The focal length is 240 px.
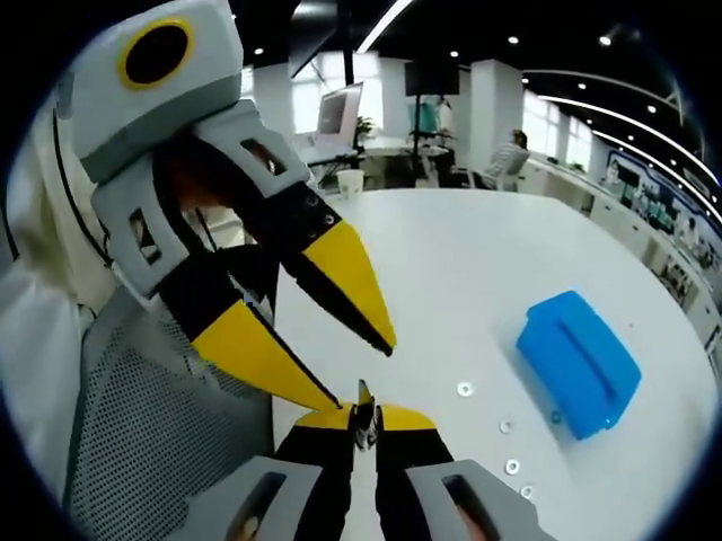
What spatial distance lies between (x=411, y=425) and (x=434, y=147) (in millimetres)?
2558

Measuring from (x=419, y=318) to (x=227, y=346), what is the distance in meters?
0.25

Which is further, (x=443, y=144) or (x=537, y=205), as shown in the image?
(x=443, y=144)

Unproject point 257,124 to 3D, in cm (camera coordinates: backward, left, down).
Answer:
(-7.7, 4.6, -7.0)

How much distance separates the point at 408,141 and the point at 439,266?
2.35m

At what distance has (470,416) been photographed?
186 mm

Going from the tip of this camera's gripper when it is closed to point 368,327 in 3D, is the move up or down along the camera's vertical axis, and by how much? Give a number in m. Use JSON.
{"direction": "up", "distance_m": 0.048}

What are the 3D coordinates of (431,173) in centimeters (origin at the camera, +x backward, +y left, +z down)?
(-217.5, -68.4, -118.0)

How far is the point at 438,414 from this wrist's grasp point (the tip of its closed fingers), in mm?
108

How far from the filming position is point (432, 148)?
1.95 metres

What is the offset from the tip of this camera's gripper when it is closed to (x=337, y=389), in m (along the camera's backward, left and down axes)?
(-0.092, 0.030, 0.037)

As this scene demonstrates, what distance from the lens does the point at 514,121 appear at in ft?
9.29

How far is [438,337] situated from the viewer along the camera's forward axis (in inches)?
10.34

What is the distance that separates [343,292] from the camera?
0.253ft

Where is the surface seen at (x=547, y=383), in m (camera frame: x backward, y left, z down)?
(-0.191, -0.202, 0.106)

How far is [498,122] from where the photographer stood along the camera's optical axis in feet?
9.38

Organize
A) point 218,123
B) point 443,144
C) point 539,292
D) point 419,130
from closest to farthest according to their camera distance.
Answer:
point 218,123 → point 539,292 → point 419,130 → point 443,144

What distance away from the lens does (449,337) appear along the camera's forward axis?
0.26 metres

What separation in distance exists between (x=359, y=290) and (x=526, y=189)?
3.66 metres

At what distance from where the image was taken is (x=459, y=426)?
0.18 metres

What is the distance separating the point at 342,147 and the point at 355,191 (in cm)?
21.1

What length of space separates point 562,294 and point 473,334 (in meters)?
0.14

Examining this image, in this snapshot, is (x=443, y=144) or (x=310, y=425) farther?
(x=443, y=144)

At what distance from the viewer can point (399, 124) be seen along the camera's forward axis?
391.4cm

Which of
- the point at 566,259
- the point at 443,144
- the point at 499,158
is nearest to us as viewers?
the point at 566,259

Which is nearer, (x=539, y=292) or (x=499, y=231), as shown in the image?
(x=539, y=292)

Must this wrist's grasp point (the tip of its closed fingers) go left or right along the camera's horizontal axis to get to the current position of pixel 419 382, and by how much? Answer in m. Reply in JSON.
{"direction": "right", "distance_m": 0.050}
